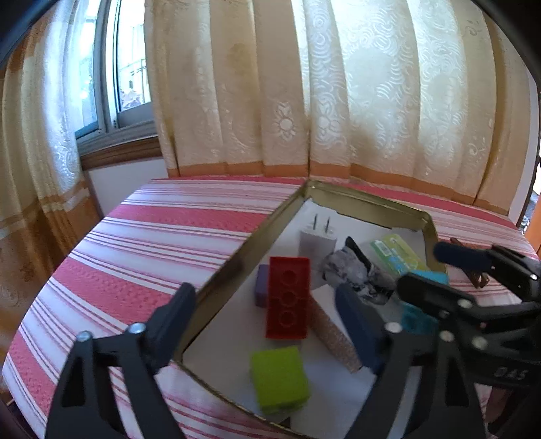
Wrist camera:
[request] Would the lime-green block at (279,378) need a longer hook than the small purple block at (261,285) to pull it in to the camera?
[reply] no
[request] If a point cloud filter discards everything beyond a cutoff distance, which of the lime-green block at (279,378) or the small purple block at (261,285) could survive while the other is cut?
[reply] the lime-green block
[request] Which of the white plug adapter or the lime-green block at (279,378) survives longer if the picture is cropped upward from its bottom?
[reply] the white plug adapter
